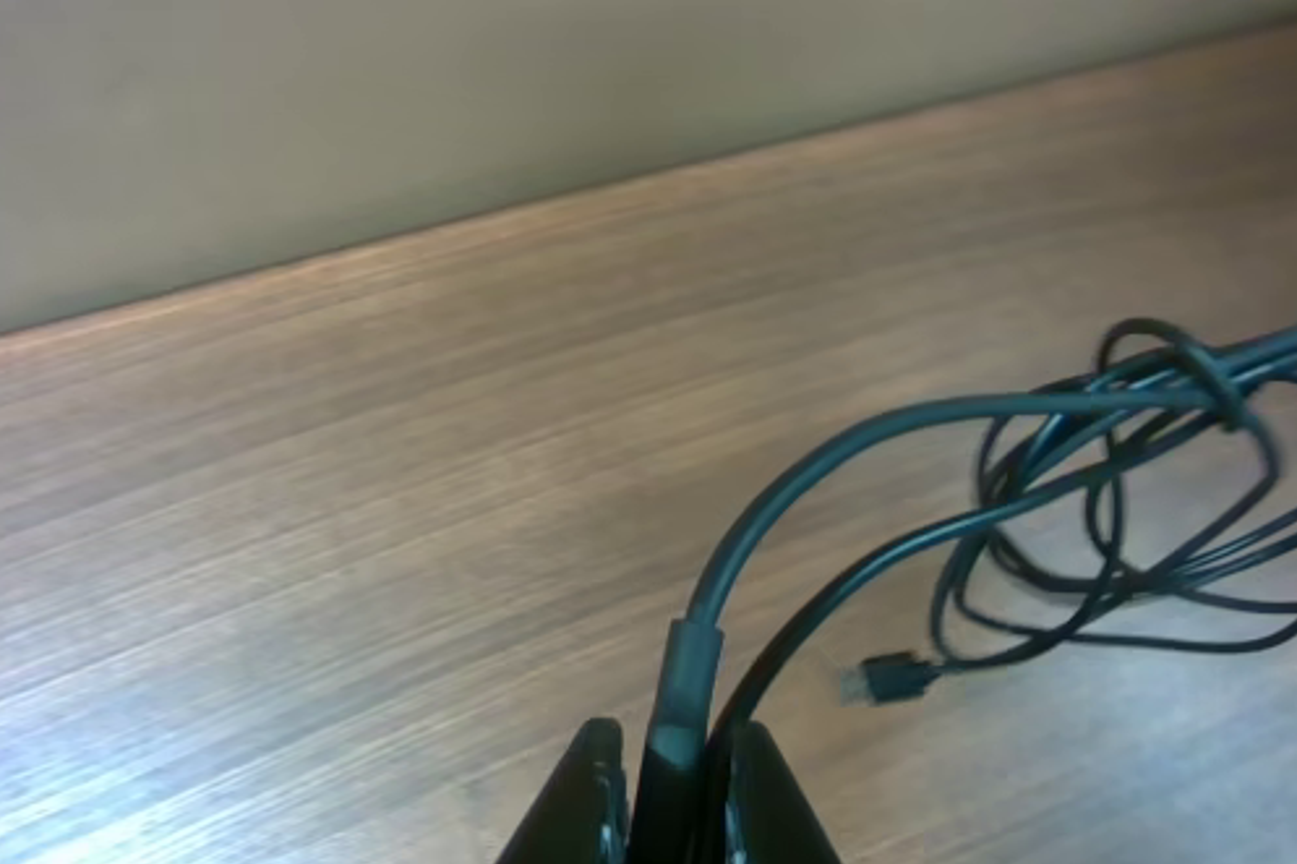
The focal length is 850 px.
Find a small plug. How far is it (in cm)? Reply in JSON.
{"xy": [891, 677], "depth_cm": 39.5}
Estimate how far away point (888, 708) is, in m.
0.390
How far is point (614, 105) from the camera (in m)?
0.448
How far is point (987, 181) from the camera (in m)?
0.518
